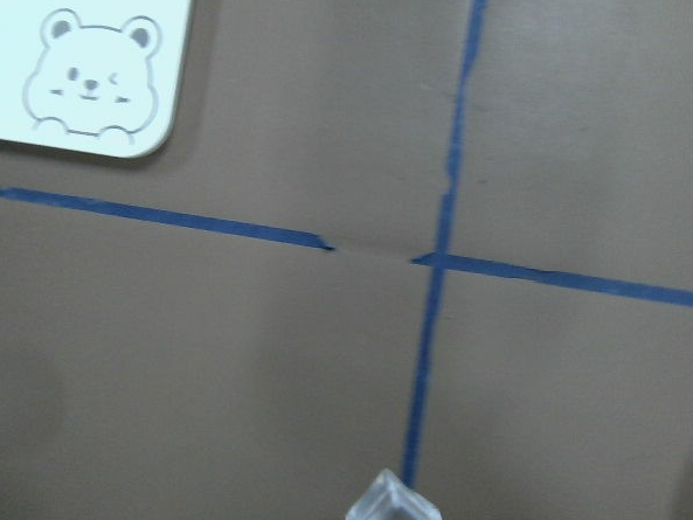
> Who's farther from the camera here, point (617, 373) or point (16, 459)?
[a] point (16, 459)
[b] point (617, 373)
a
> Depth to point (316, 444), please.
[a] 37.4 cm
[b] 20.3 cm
a
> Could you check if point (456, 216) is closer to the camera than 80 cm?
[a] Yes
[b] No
a
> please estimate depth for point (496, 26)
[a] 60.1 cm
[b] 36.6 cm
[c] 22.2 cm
b
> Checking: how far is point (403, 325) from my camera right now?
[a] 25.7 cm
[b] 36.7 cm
b
